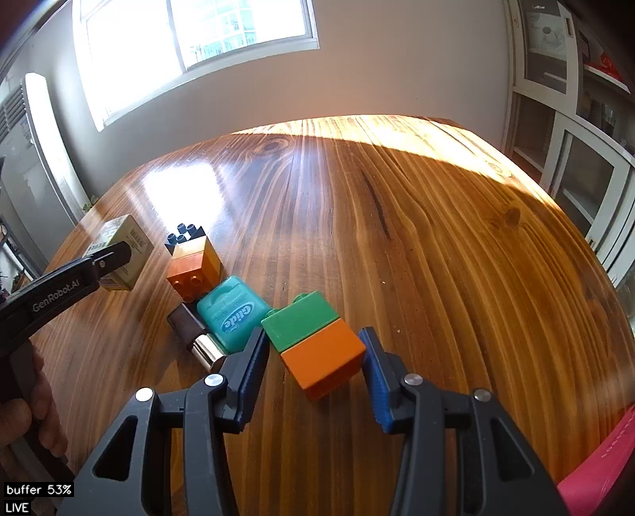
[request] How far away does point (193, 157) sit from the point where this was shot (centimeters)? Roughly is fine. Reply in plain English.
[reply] Point (193, 157) appears at a camera distance of 46 cm.
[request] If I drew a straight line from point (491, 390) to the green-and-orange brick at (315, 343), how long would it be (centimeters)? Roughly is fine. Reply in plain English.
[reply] The straight-line distance between point (491, 390) and the green-and-orange brick at (315, 343) is 11 cm.
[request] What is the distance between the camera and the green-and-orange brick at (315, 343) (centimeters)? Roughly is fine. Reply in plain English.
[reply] In this image, the depth of the green-and-orange brick at (315, 343) is roughly 10 cm.
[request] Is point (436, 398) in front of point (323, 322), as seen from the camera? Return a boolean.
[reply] True
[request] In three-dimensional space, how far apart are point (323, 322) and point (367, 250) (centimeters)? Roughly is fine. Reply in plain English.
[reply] A string stretched from point (323, 322) to point (367, 250) would measure 10 cm.
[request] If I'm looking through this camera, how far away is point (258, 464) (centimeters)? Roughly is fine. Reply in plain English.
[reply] Point (258, 464) has a depth from the camera of 10 cm.
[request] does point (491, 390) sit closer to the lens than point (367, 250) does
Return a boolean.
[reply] True
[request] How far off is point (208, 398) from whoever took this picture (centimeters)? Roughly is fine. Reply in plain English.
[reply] From where the picture was taken, point (208, 398) is about 7 cm away.
